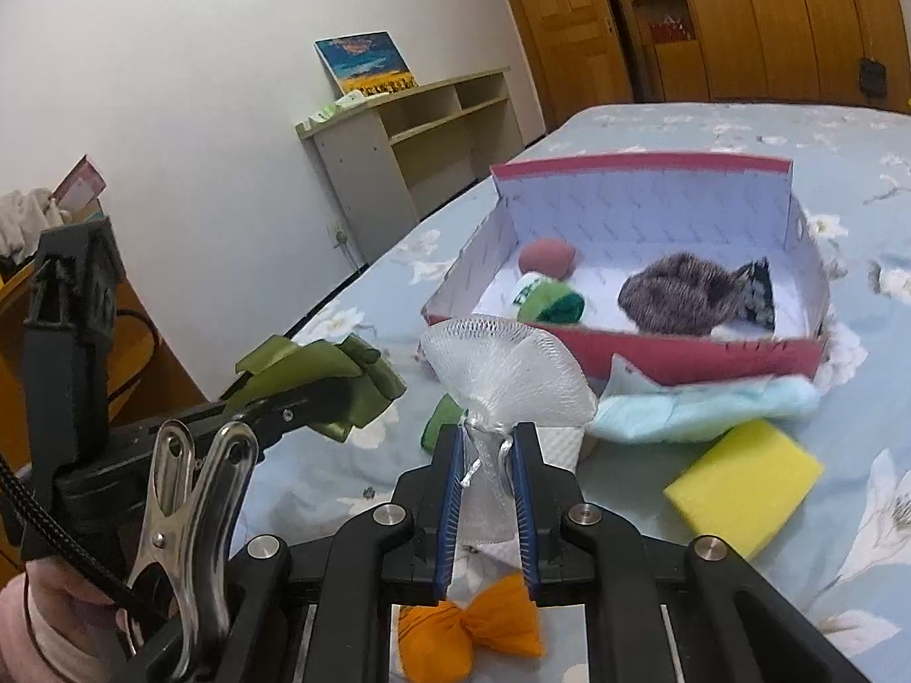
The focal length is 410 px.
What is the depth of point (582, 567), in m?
0.067
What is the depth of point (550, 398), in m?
0.129
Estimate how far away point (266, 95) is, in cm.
120.6
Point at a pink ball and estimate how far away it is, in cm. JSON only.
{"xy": [547, 256], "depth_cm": 33.7}
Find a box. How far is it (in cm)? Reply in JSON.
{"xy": [624, 350], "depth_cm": 23.0}
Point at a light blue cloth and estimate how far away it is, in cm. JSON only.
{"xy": [697, 410], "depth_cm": 17.4}
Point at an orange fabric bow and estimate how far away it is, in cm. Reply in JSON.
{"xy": [467, 640], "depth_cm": 14.5}
